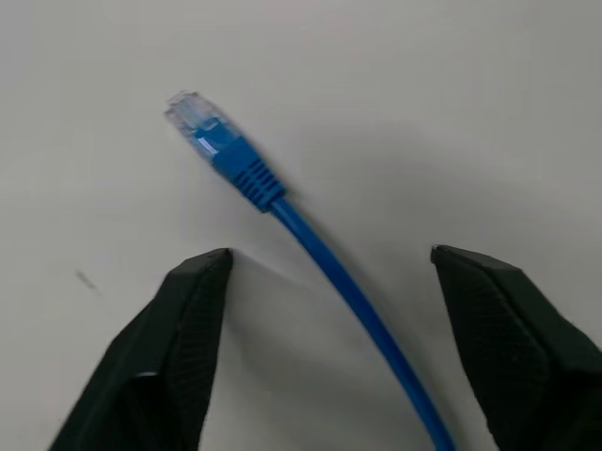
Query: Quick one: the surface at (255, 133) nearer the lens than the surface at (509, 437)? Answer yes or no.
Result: No
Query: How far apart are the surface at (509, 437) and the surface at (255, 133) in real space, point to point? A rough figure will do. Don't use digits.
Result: Nine centimetres
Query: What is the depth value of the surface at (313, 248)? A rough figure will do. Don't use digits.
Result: Ten centimetres
